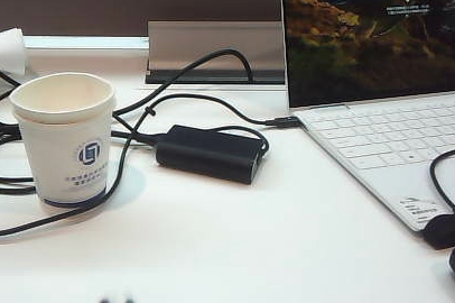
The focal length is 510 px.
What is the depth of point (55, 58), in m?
0.722
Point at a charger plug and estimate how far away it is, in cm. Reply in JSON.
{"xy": [451, 228], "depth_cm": 36.0}
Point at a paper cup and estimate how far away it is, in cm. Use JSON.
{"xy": [64, 138], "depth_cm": 35.5}
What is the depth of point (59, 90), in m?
0.397
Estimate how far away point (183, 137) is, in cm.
46.9
